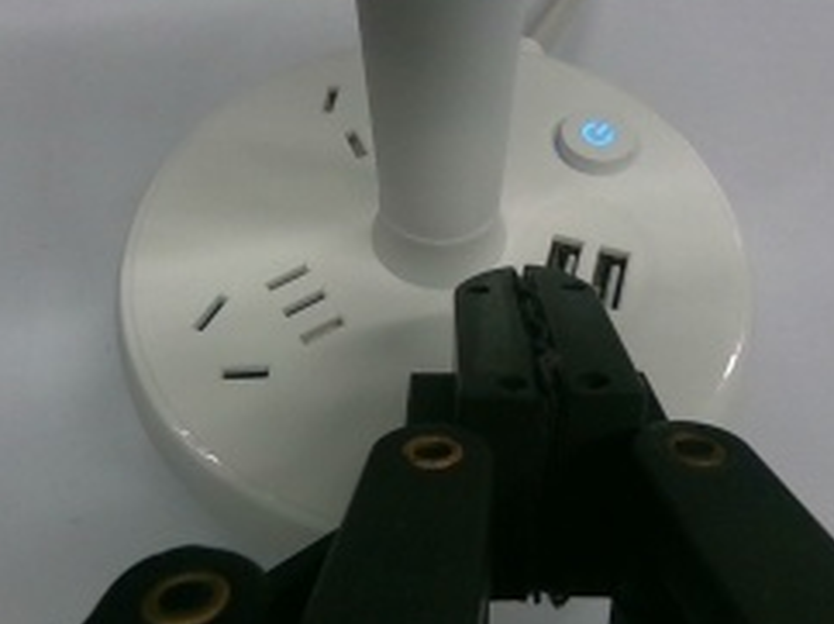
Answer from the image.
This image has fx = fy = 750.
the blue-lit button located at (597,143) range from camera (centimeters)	15
